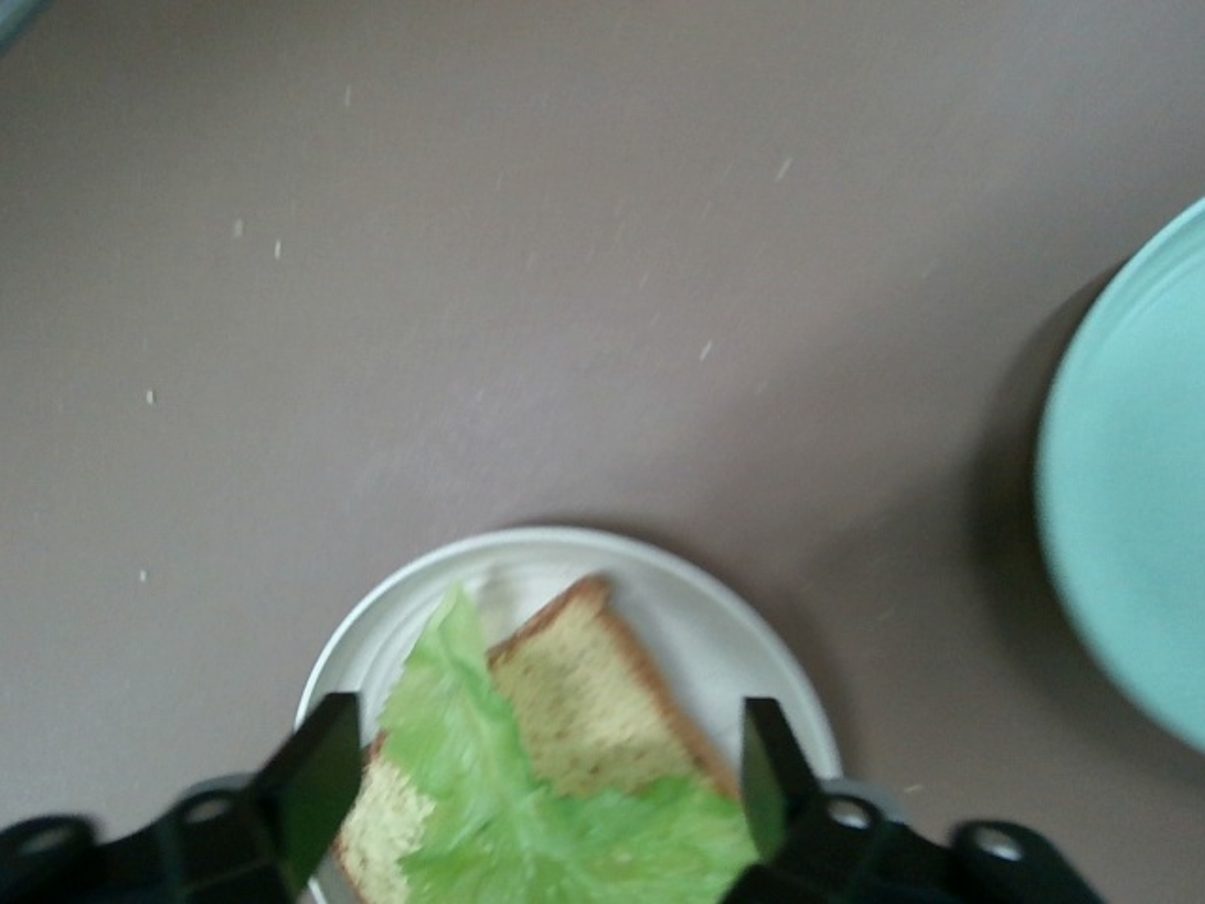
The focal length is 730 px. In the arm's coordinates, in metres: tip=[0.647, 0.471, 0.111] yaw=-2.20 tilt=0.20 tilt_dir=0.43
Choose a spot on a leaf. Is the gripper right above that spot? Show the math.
Leaf: pixel (545, 812)
Where the gripper would land: (621, 617)
Offset right in the picture ≈ -0.022 m
Offset up in the picture ≈ -0.059 m
Picture right, in the arm's axes = (cos(yaw), sin(yaw)) = (cos(-2.20), sin(-2.20)) = (-0.589, -0.808)
Picture up, in the arm's axes = (-sin(yaw), cos(yaw)) = (0.808, -0.589)
Move = offset right · picture right + offset up · picture up = -0.022 · (-0.589, -0.808) + (-0.059) · (0.808, -0.589) = (-0.035, 0.053) m
Goal = tip + move = (0.647, 0.471) + (-0.035, 0.053) = (0.612, 0.524) m
Length of the move = √((-0.035)² + 0.053²) = 0.064 m
Lined up (within 0.02 m)? 0.064 ≥ 0.02, so no
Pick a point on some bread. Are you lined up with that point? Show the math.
Bread: pixel (584, 694)
Where the gripper would land: (621, 617)
Offset right in the picture ≈ -0.012 m
Offset up in the picture ≈ -0.026 m
Picture right, in the arm's axes = (cos(yaw), sin(yaw)) = (cos(-2.20), sin(-2.20)) = (-0.589, -0.808)
Picture up, in the arm's axes = (-sin(yaw), cos(yaw)) = (0.808, -0.589)
Move = offset right · picture right + offset up · picture up = -0.012 · (-0.589, -0.808) + (-0.026) · (0.808, -0.589) = (-0.014, 0.025) m
Goal = tip + move = (0.647, 0.471) + (-0.014, 0.025) = (0.633, 0.496) m
Length of the move = √((-0.014)² + 0.025²) = 0.029 m
Lined up (within 0.02 m)? 0.029 ≥ 0.02, so no
